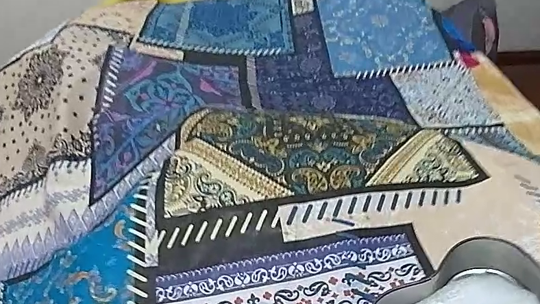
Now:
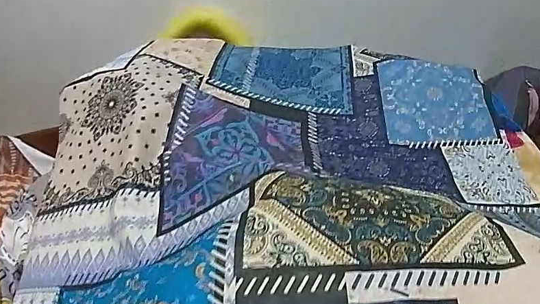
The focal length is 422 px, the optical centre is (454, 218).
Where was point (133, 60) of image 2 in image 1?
[60, 32]
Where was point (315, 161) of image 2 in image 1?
[254, 103]
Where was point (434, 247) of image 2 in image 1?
[381, 168]
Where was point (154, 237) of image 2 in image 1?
[86, 207]
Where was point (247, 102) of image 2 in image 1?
[180, 55]
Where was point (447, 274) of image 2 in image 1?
[399, 196]
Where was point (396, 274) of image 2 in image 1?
[338, 201]
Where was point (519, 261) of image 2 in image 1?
[483, 176]
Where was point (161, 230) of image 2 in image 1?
[93, 199]
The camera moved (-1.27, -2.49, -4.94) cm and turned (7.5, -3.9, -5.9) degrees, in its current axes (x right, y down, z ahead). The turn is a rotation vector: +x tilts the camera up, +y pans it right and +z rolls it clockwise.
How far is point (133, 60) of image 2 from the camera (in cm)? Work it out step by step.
In image 1: (60, 32)
Lens distortion: too large to triangulate
Depth by eye ~ 45.7 cm
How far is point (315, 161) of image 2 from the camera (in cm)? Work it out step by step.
In image 1: (254, 103)
Lens distortion: too large to triangulate
Depth by eye ~ 53.3 cm
